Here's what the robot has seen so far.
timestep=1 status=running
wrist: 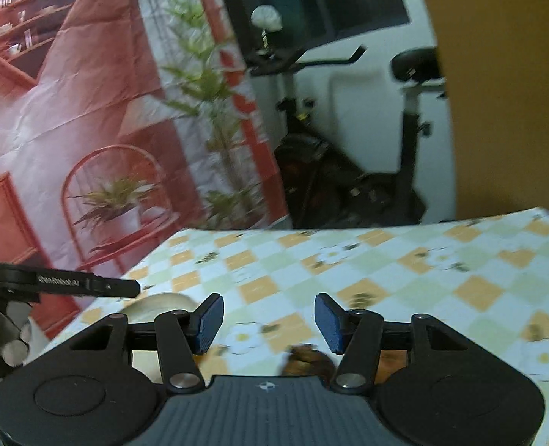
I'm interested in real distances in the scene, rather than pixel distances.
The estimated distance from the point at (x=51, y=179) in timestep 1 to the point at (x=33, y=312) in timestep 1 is 19.4 inches.
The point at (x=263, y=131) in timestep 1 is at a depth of 47.8 inches.
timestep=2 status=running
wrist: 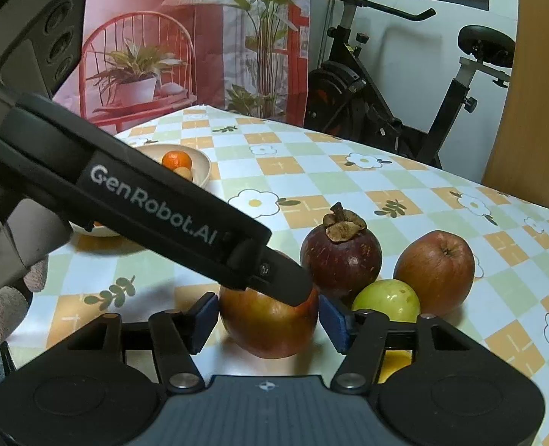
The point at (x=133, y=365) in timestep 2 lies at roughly 5.6 inches from the camera.
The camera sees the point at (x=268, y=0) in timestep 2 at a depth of 32.6 inches.
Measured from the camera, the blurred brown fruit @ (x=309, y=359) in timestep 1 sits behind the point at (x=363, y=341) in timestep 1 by 5.6 inches.
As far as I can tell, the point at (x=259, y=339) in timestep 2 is 4.8 inches from the camera.
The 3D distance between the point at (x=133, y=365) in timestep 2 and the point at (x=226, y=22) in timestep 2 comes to 41.1 inches.
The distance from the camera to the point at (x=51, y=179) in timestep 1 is 28.5 inches.
